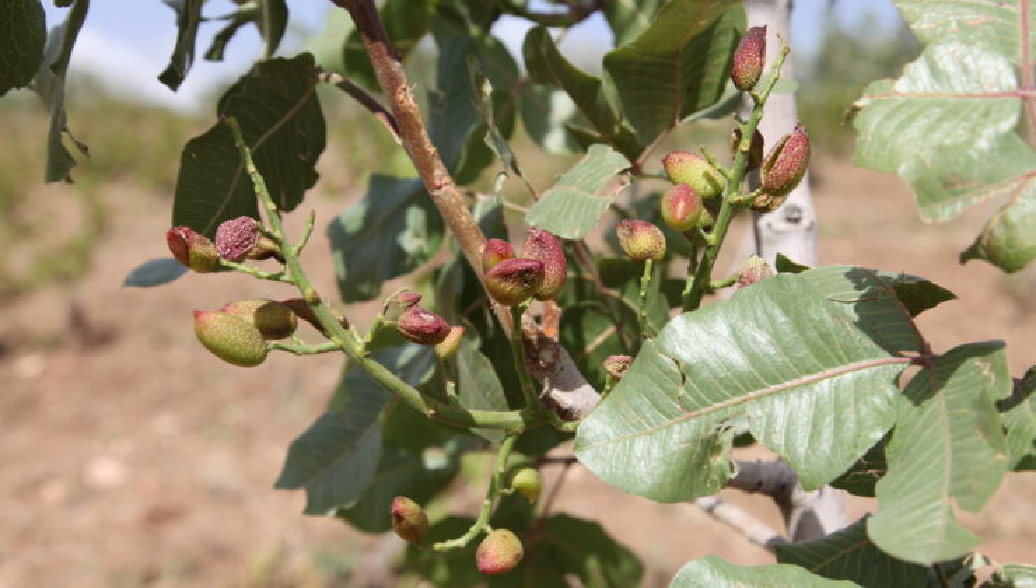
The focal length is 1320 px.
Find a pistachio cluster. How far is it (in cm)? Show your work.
Location: (524, 269)
Edge pixels: (486, 277), (564, 259)
Size in the image = √((564 - 486)² + (277 - 259)²) = 80 px
Physical size ≈ 2.2 cm
Depth = focal length × physical size / size in the image = 1320 × 2.2 / 80 = 36.3 cm
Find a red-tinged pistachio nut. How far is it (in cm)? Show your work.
Location: (230, 338)
Edge pixels: (195, 318), (265, 357)
Size in the image = √((265 - 195)² + (357 - 318)²) = 80 px
Physical size ≈ 2.1 cm
Depth = focal length × physical size / size in the image = 1320 × 2.1 / 80 = 34.6 cm
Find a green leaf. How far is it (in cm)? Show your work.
Location: (741, 378)
Edge pixels: (576, 445), (900, 359)
Size in the image = √((900 - 576)² + (445 - 359)²) = 335 px
Physical size ≈ 8.7 cm
Depth = focal length × physical size / size in the image = 1320 × 8.7 / 335 = 34.3 cm
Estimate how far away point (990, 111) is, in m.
0.303
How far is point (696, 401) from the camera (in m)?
0.346
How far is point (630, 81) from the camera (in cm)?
45.5
